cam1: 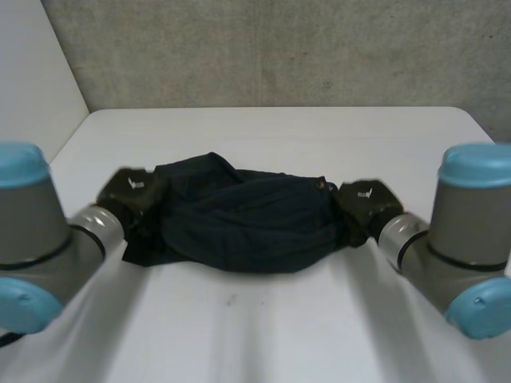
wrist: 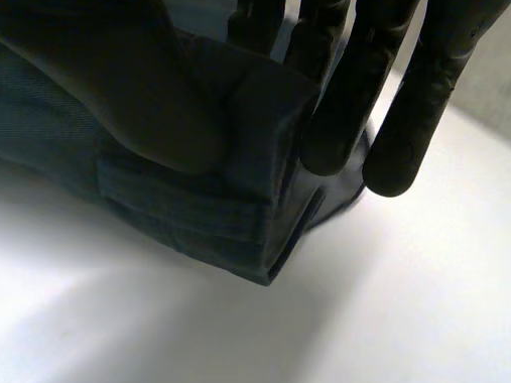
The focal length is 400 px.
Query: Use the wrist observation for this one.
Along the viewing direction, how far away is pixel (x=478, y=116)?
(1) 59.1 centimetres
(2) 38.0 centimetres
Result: (1) 59.1 centimetres
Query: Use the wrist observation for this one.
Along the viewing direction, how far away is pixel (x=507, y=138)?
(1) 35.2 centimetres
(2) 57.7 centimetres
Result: (2) 57.7 centimetres
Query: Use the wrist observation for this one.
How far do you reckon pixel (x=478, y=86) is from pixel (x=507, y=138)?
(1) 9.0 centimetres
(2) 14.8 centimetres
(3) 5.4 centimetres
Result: (1) 9.0 centimetres
